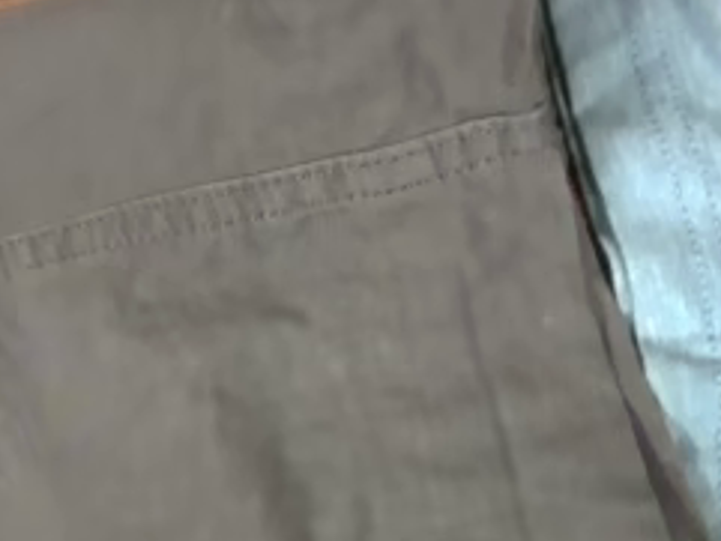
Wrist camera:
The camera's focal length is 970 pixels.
* **the spot at pixel 441,22 observed depth:** 230 mm
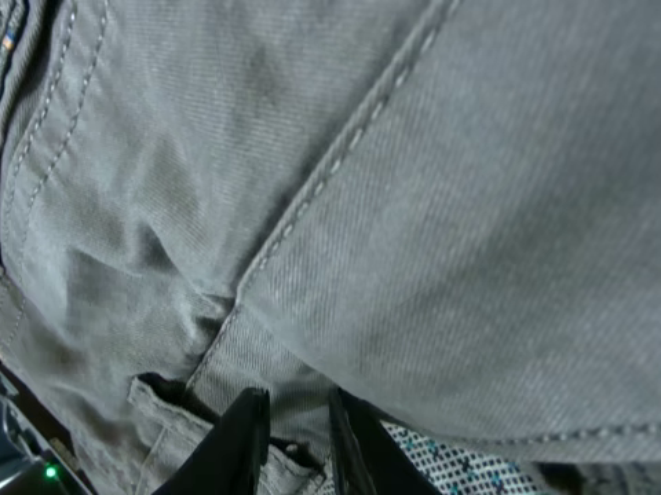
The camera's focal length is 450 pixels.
* **the spot at pixel 462,260 observed depth:** 81 mm
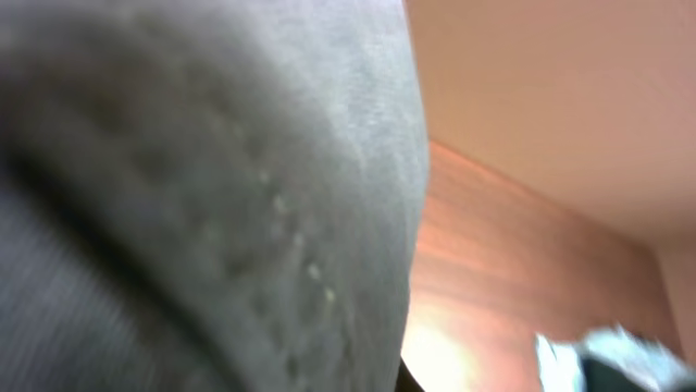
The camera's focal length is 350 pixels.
* **the spot at pixel 454,367 observed depth:** 423 mm
